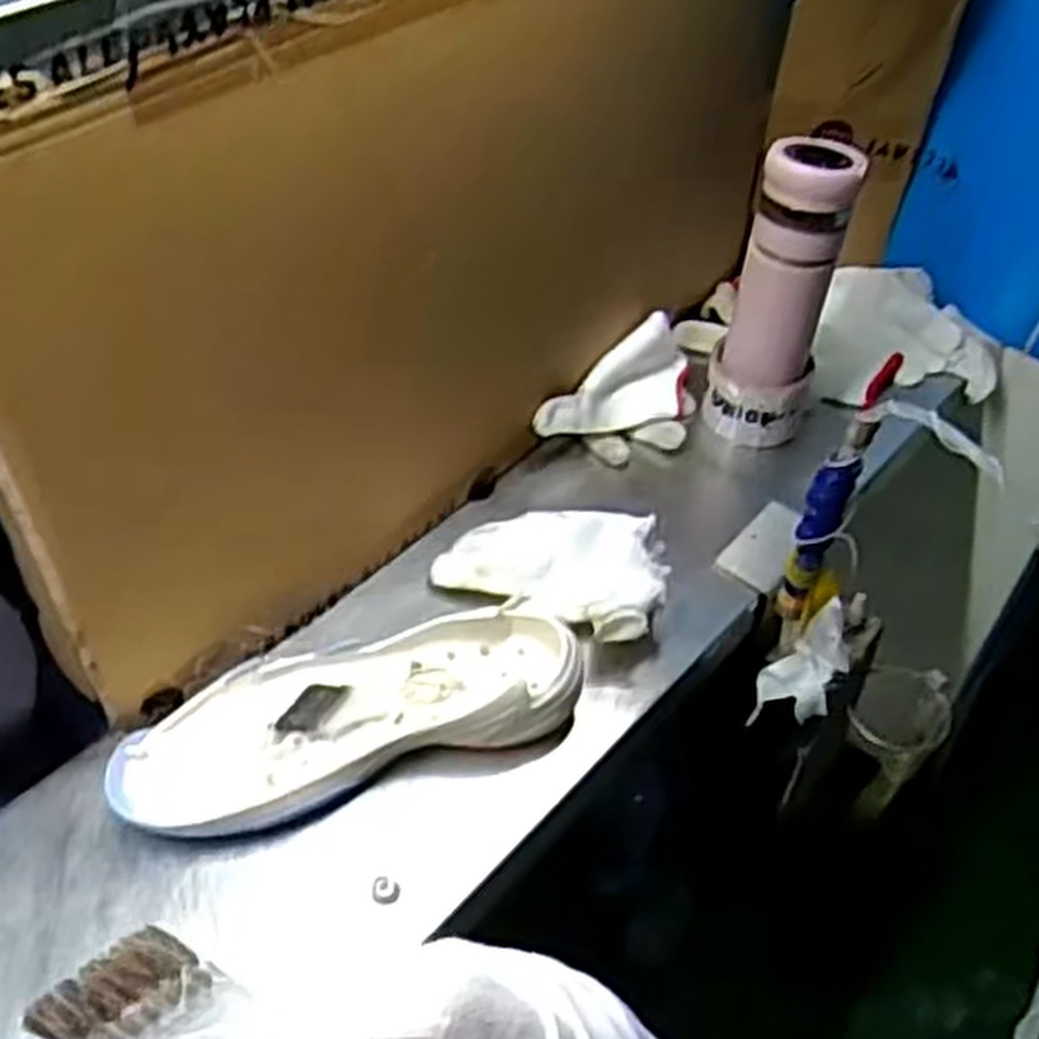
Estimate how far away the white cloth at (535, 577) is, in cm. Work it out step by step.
Edge pixels: (431, 564), (666, 585)
Physical span ≈ 16.6 cm
Span in the image = sqrt((666 - 431)^2 + (585 - 564)^2) = 236 px
Focal length ≈ 1110 px
Depth = focal length * physical span / span in the image = 1110 * 16.6 / 236 = 78.1 cm
